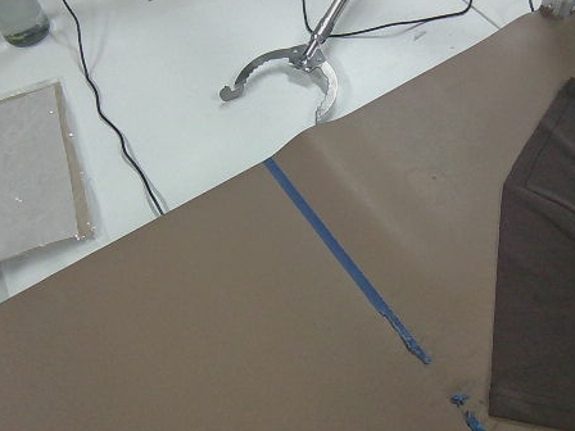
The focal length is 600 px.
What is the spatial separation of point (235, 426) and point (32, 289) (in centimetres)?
23.3

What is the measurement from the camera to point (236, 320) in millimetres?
515

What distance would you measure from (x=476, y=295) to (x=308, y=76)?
1.370 ft

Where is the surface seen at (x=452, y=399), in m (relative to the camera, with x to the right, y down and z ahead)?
(0.128, 0.143, 0.460)

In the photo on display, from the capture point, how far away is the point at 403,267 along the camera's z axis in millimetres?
525

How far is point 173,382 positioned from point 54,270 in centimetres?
26.3

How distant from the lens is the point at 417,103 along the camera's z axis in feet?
2.05

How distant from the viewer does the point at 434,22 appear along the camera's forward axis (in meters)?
0.84

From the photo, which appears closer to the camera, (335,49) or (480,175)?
(480,175)

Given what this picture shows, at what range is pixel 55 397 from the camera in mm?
497

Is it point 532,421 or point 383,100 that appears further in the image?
point 383,100

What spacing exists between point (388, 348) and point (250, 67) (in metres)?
0.46

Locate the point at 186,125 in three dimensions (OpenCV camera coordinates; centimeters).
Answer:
(-13.1, -11.8, 78.3)

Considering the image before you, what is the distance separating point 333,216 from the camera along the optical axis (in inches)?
22.09

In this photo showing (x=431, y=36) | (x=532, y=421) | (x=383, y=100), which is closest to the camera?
(x=532, y=421)

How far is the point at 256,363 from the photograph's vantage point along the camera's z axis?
0.49 metres

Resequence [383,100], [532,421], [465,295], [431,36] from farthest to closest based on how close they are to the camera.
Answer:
[431,36] → [383,100] → [465,295] → [532,421]

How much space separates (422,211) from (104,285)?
0.986ft

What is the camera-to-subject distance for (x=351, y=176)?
58.3 centimetres

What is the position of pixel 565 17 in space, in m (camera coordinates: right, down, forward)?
(0.313, -0.223, 0.667)

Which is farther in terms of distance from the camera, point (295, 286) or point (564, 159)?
point (564, 159)

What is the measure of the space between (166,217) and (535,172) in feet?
1.17

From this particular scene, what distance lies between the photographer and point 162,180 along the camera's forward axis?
738 millimetres
